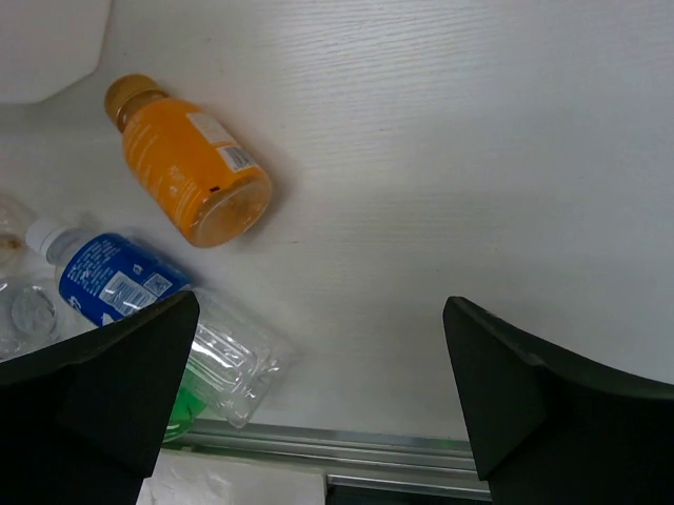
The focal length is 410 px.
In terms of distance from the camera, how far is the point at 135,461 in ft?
0.344

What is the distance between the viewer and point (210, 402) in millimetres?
296

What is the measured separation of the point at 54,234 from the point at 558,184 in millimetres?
344

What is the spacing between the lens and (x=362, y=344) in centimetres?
30.9

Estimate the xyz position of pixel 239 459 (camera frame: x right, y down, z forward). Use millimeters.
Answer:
(-86, 177, 360)

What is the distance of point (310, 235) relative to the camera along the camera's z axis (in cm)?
29.7

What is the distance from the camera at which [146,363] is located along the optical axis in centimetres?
11.0

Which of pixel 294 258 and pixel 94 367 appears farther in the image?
pixel 294 258

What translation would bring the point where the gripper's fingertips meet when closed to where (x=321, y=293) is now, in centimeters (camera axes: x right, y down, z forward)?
(-0.5, 0.9, 15.6)

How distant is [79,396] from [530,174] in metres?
0.258

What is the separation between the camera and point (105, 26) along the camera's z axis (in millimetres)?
289

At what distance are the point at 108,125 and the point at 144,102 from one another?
0.073 meters

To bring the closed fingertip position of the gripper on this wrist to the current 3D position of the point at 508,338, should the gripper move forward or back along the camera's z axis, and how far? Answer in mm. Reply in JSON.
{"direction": "back", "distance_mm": 49}

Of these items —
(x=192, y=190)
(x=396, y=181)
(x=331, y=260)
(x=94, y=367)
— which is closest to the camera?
(x=94, y=367)

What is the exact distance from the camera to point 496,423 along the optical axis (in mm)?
101

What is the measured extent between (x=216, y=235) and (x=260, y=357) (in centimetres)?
11.6

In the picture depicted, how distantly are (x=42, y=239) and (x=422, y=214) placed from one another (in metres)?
0.268

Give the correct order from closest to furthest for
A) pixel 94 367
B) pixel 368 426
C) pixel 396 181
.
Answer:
pixel 94 367 < pixel 396 181 < pixel 368 426

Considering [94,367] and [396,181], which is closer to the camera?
[94,367]

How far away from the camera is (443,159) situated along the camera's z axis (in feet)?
0.869

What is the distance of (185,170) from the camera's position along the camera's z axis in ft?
0.750

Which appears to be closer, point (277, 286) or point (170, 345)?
point (170, 345)

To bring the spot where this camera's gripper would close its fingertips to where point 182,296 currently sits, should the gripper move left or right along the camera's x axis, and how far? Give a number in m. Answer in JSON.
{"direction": "left", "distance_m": 0.046}

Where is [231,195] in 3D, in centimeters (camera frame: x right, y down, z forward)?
(-6.0, -3.6, 23.5)

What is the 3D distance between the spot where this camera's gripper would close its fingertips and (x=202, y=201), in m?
0.112

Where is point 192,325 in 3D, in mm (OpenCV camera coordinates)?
(-51, 24, 145)

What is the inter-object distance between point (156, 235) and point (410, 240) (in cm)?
19.7
